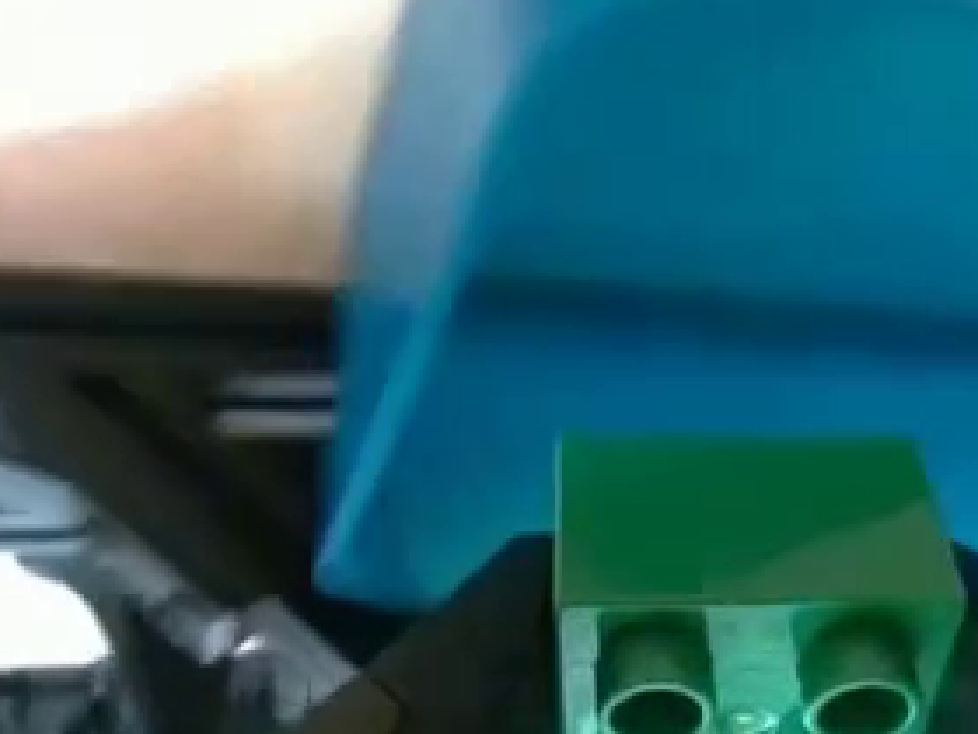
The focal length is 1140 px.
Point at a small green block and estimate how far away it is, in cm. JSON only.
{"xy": [756, 588], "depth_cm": 8.3}
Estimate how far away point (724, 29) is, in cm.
18.0
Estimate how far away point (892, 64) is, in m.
0.193
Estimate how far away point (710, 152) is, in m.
0.203
